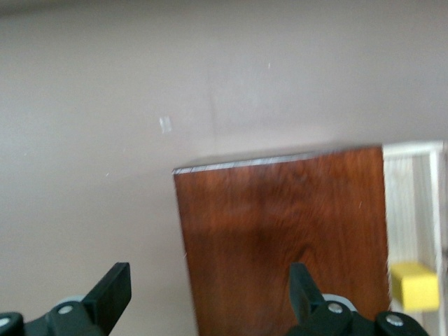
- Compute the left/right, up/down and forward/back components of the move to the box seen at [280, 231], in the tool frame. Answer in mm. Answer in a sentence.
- You'd move 78 mm to the right, 28 mm down and 173 mm forward.
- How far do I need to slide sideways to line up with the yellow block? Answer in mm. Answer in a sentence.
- I'd say 278 mm to the right.
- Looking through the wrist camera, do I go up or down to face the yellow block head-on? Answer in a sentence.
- I'd say down.
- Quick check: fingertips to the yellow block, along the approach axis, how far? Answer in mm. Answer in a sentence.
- That'd be 209 mm.
